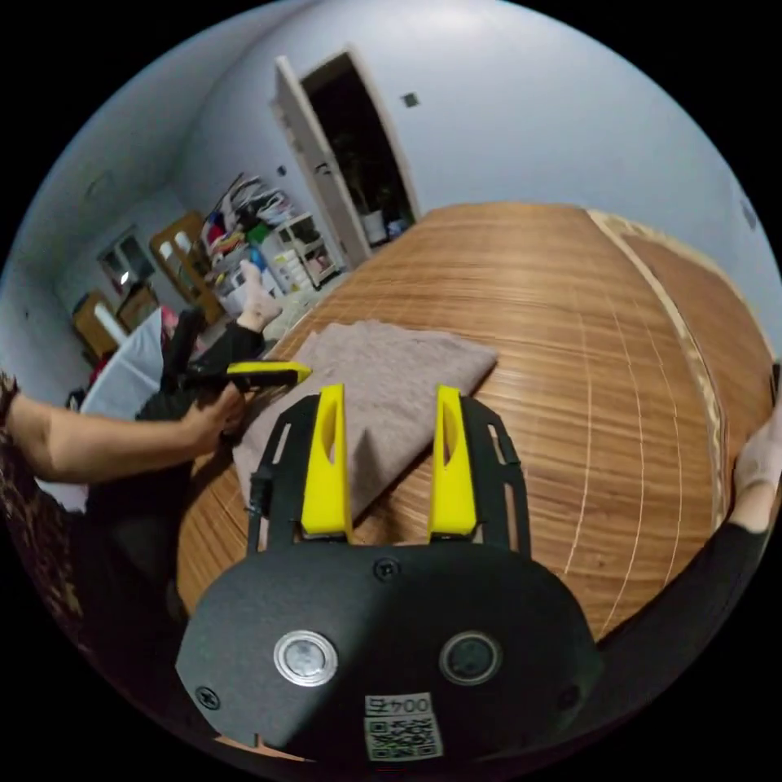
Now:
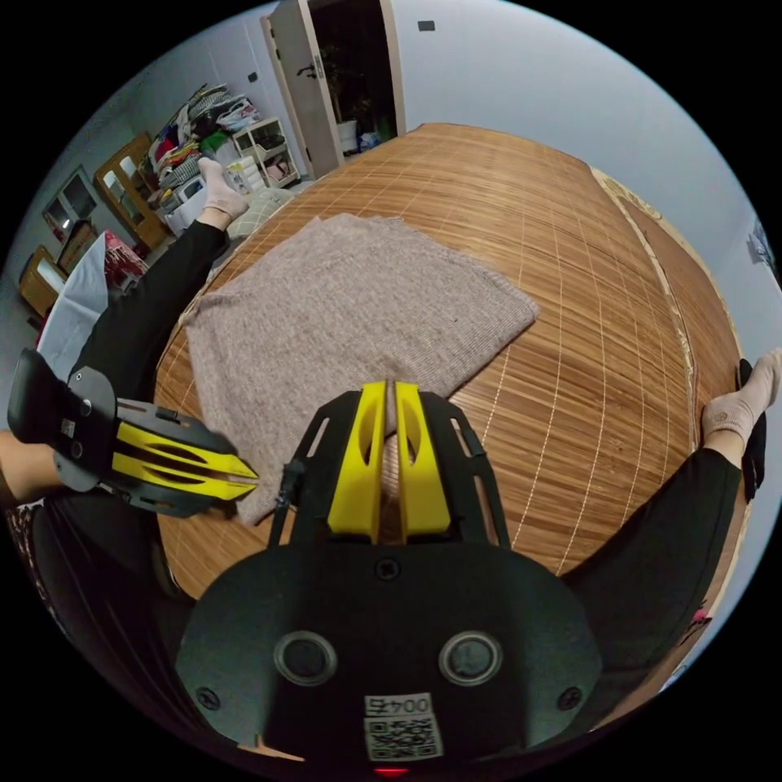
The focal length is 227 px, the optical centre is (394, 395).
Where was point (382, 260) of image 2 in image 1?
[361, 383]
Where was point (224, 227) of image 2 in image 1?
[260, 330]
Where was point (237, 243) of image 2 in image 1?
[270, 345]
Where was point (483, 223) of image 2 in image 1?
[464, 323]
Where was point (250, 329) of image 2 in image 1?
[260, 439]
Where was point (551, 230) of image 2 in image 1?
[538, 310]
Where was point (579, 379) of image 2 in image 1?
[550, 490]
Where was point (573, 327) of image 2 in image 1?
[549, 429]
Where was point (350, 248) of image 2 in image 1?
[339, 370]
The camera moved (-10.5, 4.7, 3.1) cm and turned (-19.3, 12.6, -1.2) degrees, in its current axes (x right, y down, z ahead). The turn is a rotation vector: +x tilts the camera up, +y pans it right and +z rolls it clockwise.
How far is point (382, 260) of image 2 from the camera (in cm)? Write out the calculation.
Match in image 1: (361, 383)
Lens distortion: too large to triangulate
Estimated depth ≈ 26.8 cm
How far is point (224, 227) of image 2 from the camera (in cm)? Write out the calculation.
Match in image 1: (260, 330)
Lens distortion: too large to triangulate
Estimated depth ≈ 45.7 cm
